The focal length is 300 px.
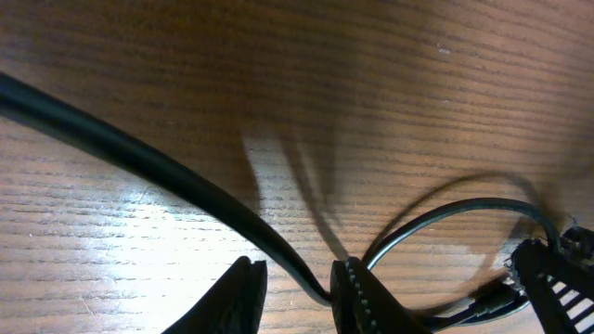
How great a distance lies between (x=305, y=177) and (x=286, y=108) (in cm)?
2.6

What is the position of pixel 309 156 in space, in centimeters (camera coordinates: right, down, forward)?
(0.3, -0.4, 10.1)

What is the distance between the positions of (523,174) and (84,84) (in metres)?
0.17

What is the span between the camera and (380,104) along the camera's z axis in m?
0.10

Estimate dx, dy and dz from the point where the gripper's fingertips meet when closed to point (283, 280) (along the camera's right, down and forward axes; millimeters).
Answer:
(-5, 13, 28)

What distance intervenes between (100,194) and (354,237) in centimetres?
9.1

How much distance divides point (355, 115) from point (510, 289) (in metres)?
0.15

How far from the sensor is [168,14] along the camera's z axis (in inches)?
2.87

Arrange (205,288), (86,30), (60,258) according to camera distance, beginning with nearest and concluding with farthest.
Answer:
(86,30), (60,258), (205,288)

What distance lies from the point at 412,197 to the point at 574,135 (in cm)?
8.3

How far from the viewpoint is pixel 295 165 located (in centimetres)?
10.1

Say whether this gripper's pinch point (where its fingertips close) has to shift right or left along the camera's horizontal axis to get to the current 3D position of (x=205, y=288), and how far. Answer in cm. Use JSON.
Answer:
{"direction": "left", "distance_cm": 3.4}

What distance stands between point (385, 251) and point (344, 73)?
0.257 feet

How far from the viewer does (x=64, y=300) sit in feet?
0.33

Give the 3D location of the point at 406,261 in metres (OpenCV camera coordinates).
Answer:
(0.050, 0.044, 0.139)

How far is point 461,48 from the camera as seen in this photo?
3.89 inches

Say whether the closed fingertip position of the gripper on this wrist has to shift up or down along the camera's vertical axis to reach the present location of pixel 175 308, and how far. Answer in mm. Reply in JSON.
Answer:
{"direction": "down", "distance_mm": 20}

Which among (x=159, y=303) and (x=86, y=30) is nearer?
(x=86, y=30)

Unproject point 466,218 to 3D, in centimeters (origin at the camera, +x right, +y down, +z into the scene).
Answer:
(7.7, 2.4, 13.8)

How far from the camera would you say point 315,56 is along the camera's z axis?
0.09 meters

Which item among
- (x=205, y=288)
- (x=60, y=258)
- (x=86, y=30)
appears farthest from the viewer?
(x=205, y=288)

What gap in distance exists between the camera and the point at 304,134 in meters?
0.10

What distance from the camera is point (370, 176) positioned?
11.2 cm

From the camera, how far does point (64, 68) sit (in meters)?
0.07

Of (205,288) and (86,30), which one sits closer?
(86,30)

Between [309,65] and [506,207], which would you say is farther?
[506,207]

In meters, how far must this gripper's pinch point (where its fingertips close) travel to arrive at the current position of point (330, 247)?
0.03
